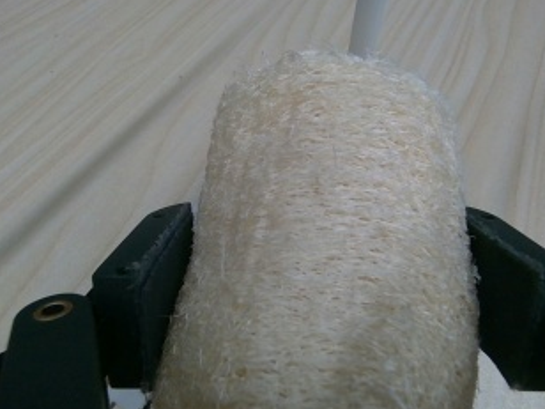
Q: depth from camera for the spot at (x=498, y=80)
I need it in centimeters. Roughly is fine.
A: Estimated at 20cm.
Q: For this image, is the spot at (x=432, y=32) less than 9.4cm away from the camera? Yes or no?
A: no
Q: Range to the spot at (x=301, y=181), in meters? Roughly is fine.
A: 0.07m from the camera.
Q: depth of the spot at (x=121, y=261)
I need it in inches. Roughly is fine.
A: The spot at (x=121, y=261) sits about 3in away.
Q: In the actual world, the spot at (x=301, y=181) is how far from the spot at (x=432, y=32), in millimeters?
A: Somewhere around 198mm.
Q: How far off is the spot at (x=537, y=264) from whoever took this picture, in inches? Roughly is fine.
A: About 3in from the camera.
